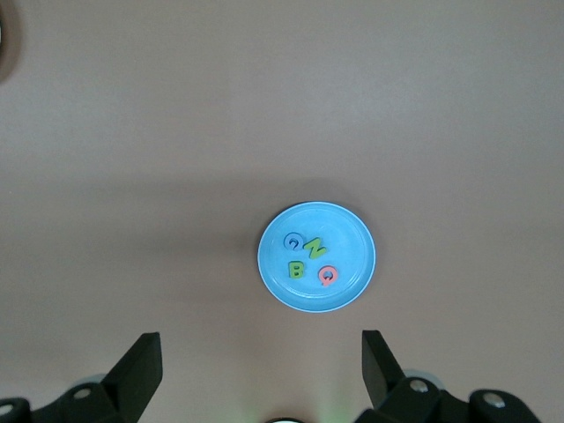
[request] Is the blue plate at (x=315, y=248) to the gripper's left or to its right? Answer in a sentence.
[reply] Relative to the end effector, the blue plate at (x=315, y=248) falls on the right.
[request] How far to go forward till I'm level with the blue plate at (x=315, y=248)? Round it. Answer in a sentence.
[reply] The remaining forward travel before the fingers are even with the blue plate at (x=315, y=248) is 16 inches.
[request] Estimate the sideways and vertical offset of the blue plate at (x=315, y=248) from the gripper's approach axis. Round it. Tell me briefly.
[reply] Move the gripper 3 inches right and 2 inches down.
